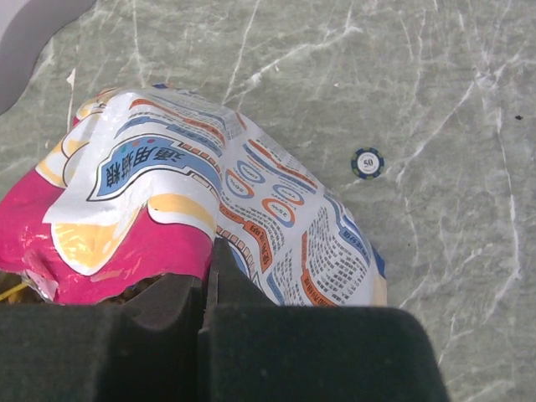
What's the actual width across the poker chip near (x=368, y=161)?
Probably around 1.6 inches.
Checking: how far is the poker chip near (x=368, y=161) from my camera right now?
17.7 inches.
